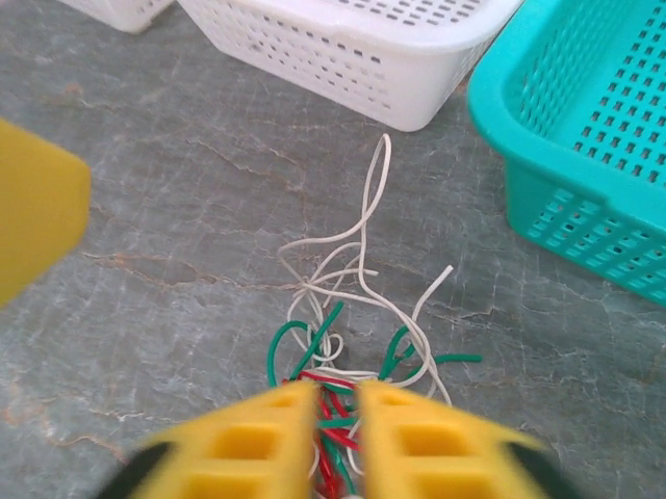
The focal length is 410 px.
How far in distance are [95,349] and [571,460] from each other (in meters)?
0.256

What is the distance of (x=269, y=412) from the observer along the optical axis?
0.074 m

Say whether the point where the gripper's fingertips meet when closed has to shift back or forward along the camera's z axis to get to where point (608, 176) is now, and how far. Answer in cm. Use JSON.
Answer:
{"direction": "forward", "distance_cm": 3.6}

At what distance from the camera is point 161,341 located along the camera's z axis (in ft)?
0.761

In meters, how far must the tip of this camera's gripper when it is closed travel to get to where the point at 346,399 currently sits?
0.114

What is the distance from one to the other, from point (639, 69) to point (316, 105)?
0.225 m

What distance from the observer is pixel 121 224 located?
0.271m

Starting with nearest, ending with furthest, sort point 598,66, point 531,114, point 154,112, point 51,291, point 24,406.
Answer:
point 531,114
point 24,406
point 51,291
point 598,66
point 154,112

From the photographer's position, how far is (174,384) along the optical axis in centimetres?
22.0

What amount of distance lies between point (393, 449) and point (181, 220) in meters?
0.238

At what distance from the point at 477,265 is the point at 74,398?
23.7cm

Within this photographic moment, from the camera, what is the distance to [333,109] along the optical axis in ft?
0.972

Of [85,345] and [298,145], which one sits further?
[298,145]

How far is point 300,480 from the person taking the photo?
0.210 feet

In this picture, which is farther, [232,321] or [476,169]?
[476,169]

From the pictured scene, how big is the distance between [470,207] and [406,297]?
7.1 cm

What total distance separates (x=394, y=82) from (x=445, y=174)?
72 mm

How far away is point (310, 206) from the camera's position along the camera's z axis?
0.261 m

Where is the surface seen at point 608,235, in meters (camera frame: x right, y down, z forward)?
(0.115, -0.005, 0.171)

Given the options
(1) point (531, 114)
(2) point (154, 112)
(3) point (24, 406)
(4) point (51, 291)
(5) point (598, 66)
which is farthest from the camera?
(2) point (154, 112)

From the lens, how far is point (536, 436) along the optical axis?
191 mm

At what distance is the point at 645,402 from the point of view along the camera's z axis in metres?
0.193

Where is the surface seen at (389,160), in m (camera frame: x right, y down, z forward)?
(0.035, -0.057, 0.271)

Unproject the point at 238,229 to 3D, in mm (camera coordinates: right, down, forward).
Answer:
(-63, -11, 259)

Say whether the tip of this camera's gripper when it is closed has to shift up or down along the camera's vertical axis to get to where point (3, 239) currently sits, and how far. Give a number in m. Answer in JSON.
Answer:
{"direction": "up", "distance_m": 0.036}

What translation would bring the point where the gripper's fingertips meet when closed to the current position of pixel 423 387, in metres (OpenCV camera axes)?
(0.043, 0.037, 0.113)

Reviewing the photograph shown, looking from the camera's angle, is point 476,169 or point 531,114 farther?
point 476,169
